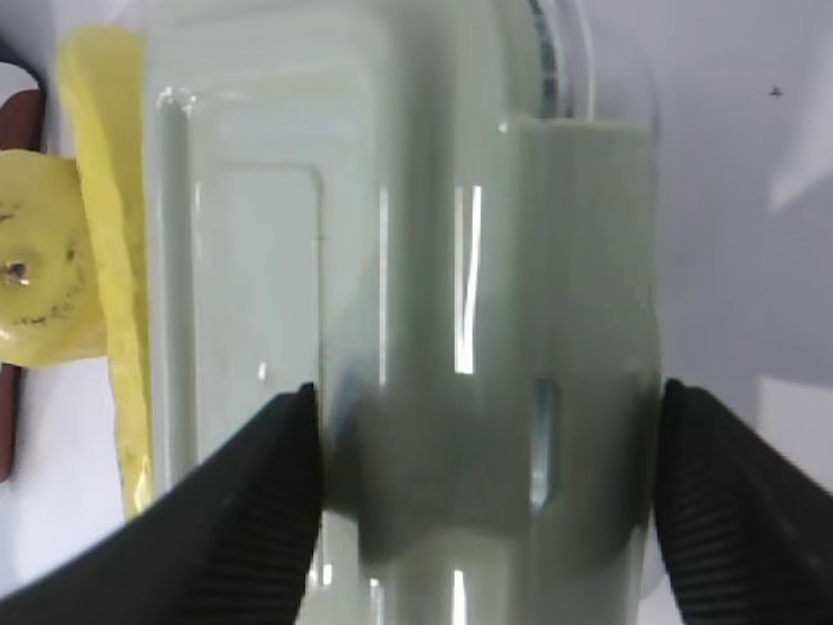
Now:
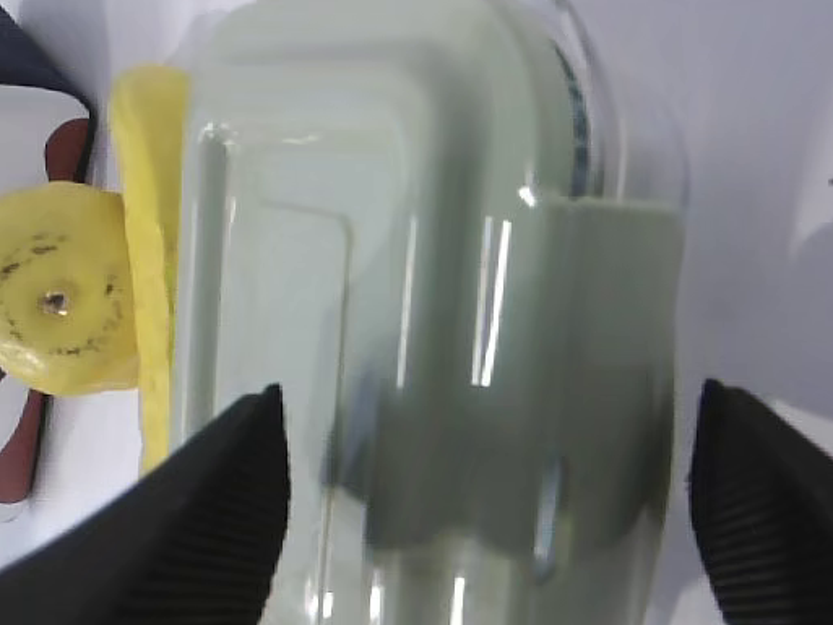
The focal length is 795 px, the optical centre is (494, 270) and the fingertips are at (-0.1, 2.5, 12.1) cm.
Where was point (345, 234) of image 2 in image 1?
[315, 185]
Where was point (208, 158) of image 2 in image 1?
[168, 124]
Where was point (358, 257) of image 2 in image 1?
[329, 206]
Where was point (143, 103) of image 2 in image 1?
[89, 60]
